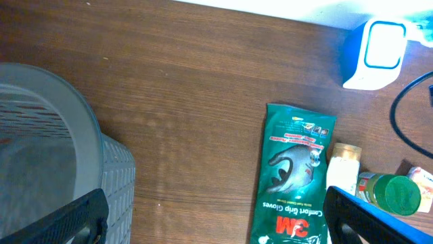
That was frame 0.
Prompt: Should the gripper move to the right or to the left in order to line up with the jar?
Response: Right

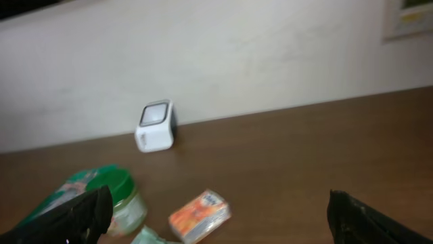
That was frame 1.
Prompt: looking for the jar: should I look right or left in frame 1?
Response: Left

